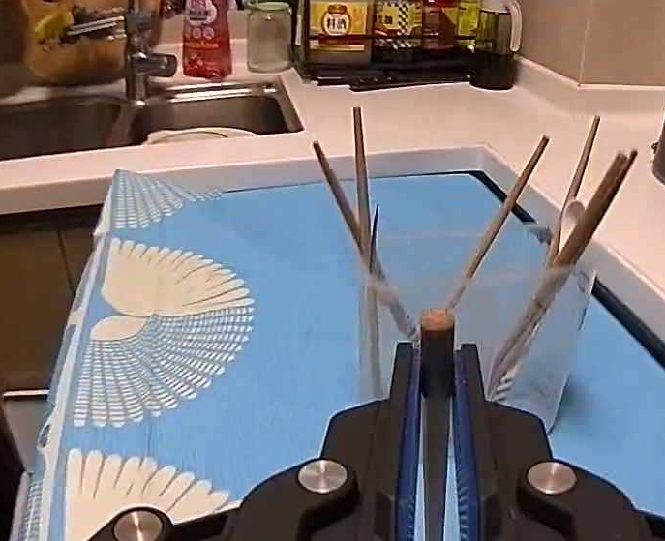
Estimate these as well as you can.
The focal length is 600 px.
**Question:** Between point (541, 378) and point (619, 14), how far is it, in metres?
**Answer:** 0.74 m.

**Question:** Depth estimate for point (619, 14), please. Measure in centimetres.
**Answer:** 83 cm.

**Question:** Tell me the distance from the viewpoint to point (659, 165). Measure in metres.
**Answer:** 0.68 m.

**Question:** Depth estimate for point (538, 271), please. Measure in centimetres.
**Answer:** 34 cm.

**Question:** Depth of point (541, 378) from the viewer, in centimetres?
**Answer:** 40 cm.

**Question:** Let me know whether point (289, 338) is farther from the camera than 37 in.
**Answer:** Nope.

